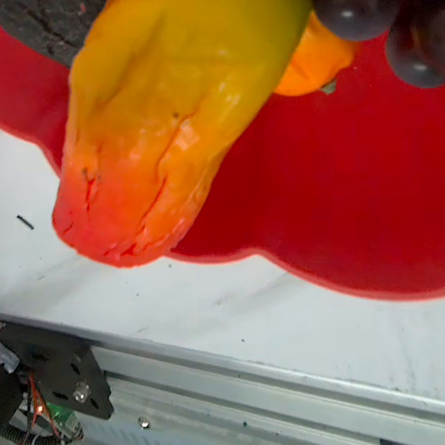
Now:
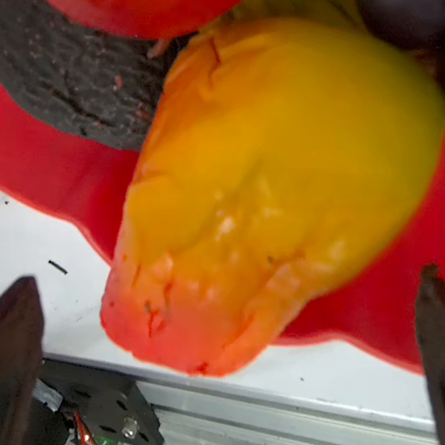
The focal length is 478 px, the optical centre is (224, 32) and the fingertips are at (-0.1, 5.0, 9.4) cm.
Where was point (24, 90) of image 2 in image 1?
[3, 8]
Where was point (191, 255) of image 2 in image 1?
[116, 105]
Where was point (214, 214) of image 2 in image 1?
[132, 66]
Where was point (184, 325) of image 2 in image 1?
[113, 188]
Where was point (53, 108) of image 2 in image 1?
[26, 26]
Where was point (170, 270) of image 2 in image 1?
[101, 128]
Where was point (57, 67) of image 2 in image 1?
out of view
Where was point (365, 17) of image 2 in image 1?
out of view
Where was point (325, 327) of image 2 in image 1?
[246, 243]
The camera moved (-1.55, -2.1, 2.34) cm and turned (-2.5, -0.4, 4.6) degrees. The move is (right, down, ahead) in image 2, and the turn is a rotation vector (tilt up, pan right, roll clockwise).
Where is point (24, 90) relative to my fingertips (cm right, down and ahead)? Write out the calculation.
Same point in image 1: (3, 8)
Lens distortion: small
With the camera's turn undone = (3, 8) rotated by (2.5, 0.4, -4.6) degrees = (4, 5)
Parallax in y = 5 - 90 = -85 px
Pixels from centre = 5 - 32 = -27 px
Depth = (focal length * move down - pixels from centre * move ahead) / parallax = (478 * (-2.1) - (-27) * 2.34) / (-85) = (-1003.8 - (-63.18)) / (-85) = -940.62 / (-85) = 11.1 cm
Right of the camera = (x - centre x) * depth / focal length = (24 - 224) * 11.1 / 478 = -4.6 cm
Down from the camera = (y - centre y) * depth / focal length = (90 - 32) * 11.1 / 478 = 1.3 cm
From the fingertips = (right, down, depth) - fingertips = (-4.6, 1.3, 11.1) - (-0.1, 5.0, 9.4) = (-4.5, -3.7, 1.7) cm
Between the fingers? no
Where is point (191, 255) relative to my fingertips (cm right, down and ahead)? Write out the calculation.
Same point in image 1: (116, 105)
Lens distortion: small
With the camera's turn undone = (116, 105) rotated by (2.5, 0.4, -4.6) degrees = (125, 92)
Parallax in y = 92 - 255 = -163 px
Pixels from centre = 92 - 32 = 60 px
Depth = (focal length * move down - pixels from centre * move ahead) / parallax = (478 * (-2.1) - 60 * 2.34) / (-163) = (-1003.8 - 140.4) / (-163) = -1144.2 / (-163) = 7.0 cm
Right of the camera ≈ -0.5 cm
Down from the camera ≈ 3.1 cm
From the fingertips = (right, down, depth) - fingertips = (-0.5, 3.1, 7.0) - (-0.1, 5.0, 9.4) = (-0.4, -1.9, -2.4) cm
Between the fingers? no
